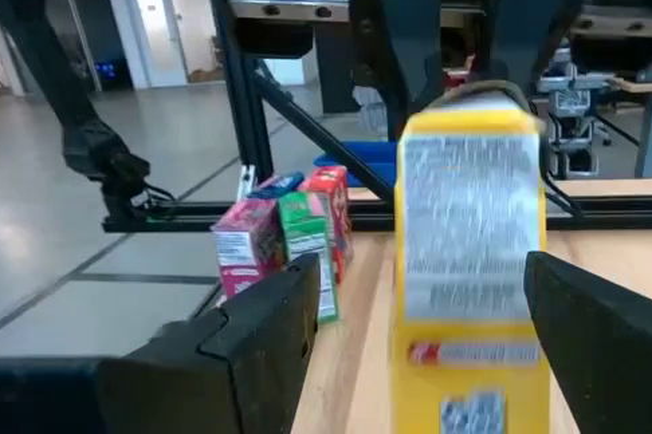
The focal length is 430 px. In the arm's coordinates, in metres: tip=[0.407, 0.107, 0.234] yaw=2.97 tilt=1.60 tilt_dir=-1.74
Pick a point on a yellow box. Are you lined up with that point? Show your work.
Yellow box: at (471, 371)
Going straight down, the gripper lands at: (423, 313)
Error right in the image ≈ 0.011 m
Error up in the image ≈ -0.005 m
Image right, in the arm's axes = (cos(yaw), sin(yaw)) = (cos(2.97), sin(2.97)) = (-0.985, 0.171)
Image up, in the arm's axes = (-sin(yaw), cos(yaw)) = (-0.171, -0.985)
Move = error right × image right + error up × image up = 0.011 × (-0.985, 0.171) + (-0.005) × (-0.171, -0.985) = (-0.010, 0.007) m
Goal = tip + move = (0.407, 0.107) + (-0.010, 0.007) = (0.397, 0.114) m
Distance to move = √((-0.010)² + 0.007²) = 0.012 m
Lined up (within 0.02 m)? 0.012 < 0.02, so yes
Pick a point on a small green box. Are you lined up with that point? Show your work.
Small green box: at (301, 206)
Going straight down, the gripper lands at: (423, 313)
Error right in the image ≈ -0.097 m
Error up in the image ≈ 0.303 m
Image right, in the arm's axes = (cos(yaw), sin(yaw)) = (cos(2.97), sin(2.97)) = (-0.985, 0.171)
Image up, in the arm's axes = (-sin(yaw), cos(yaw)) = (-0.171, -0.985)
Move = error right × image right + error up × image up = -0.097 × (-0.985, 0.171) + 0.303 × (-0.171, -0.985) = (0.044, -0.315) m
Goal = tip + move = (0.407, 0.107) + (0.044, -0.315) = (0.451, -0.208) m
Distance to move = √(0.044² + (-0.315)²) = 0.318 m
Lined up (within 0.02 m)? 0.318 ≥ 0.02, so no
